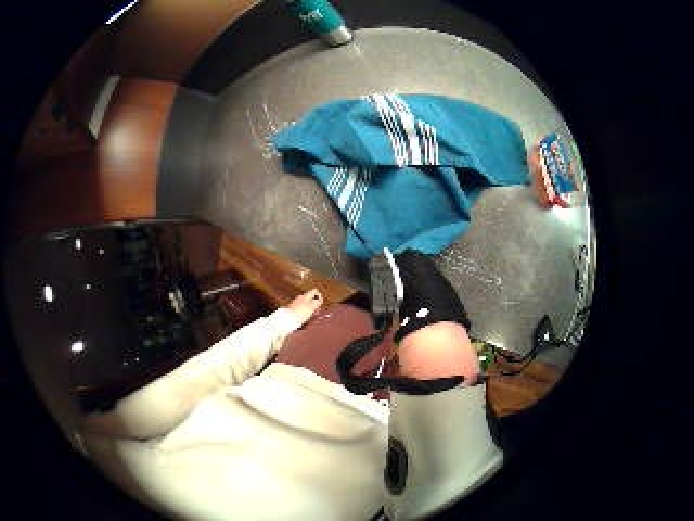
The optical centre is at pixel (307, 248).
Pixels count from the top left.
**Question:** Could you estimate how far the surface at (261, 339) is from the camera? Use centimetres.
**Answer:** 35.2 cm

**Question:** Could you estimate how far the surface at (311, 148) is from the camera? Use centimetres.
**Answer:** 27.1 cm

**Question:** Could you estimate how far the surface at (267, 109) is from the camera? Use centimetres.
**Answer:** 37.3 cm

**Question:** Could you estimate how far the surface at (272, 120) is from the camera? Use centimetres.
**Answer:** 36.9 cm

